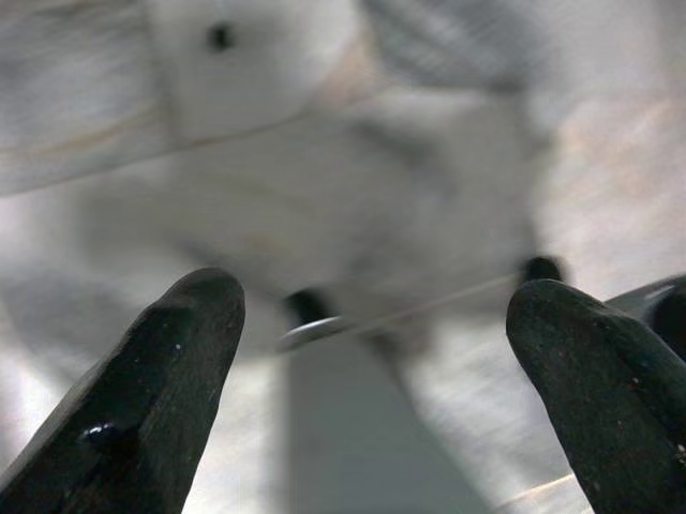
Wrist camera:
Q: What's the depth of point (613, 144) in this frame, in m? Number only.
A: 0.690
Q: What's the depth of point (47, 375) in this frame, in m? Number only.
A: 0.606
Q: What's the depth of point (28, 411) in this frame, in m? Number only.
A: 0.606
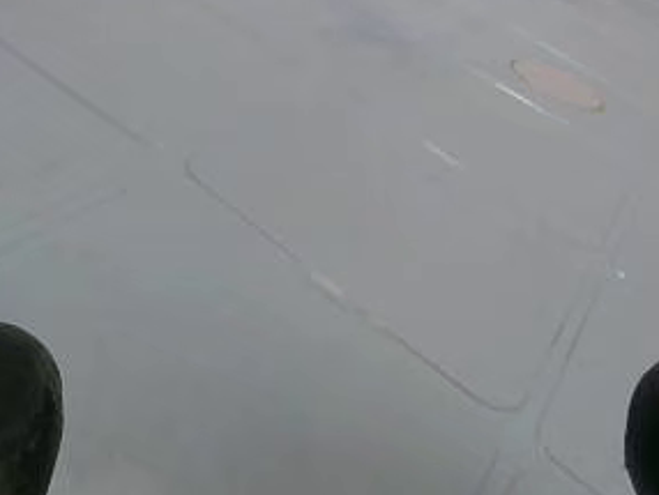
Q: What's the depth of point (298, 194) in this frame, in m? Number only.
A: 0.257
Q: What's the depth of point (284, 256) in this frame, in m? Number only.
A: 0.226
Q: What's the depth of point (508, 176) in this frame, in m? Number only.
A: 0.330
